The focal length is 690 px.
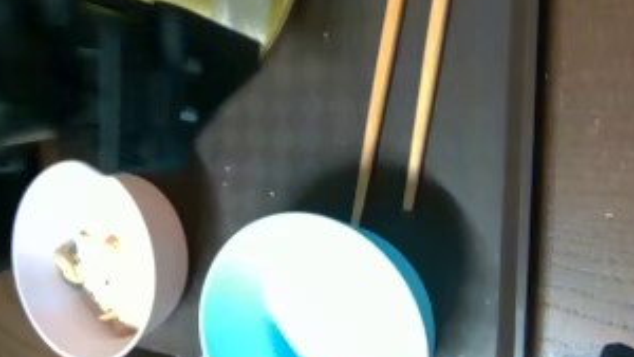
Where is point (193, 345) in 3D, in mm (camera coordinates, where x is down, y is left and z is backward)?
(100, 75, -409)

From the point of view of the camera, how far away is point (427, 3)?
32.9cm

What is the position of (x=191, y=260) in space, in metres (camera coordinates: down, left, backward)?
(0.049, 0.076, -0.406)

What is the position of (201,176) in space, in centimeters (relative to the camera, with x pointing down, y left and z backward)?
(-0.1, 6.8, -39.8)

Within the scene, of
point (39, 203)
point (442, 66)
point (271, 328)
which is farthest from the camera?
point (39, 203)

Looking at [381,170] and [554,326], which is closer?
[554,326]

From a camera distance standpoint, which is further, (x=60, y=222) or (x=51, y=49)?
(x=60, y=222)

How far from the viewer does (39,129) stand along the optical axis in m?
0.25

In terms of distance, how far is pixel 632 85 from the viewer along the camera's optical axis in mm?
295

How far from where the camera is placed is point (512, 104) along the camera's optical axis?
31.5 centimetres

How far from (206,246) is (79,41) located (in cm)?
18.0

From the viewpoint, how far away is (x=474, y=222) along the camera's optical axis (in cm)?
32.7

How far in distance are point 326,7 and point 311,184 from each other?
0.304ft

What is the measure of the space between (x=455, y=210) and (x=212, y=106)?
124 millimetres

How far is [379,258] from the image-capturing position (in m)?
0.30

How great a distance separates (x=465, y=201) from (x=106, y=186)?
0.701 feet

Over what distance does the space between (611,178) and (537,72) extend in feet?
0.18

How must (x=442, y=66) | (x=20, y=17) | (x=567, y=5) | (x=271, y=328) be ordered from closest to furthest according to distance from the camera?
(x=20, y=17)
(x=567, y=5)
(x=442, y=66)
(x=271, y=328)

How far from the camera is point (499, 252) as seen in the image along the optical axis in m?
0.32

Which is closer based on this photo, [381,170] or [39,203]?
[381,170]

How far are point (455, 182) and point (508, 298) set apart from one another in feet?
0.19

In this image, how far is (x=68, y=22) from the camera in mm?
243

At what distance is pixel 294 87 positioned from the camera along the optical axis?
36.6 cm
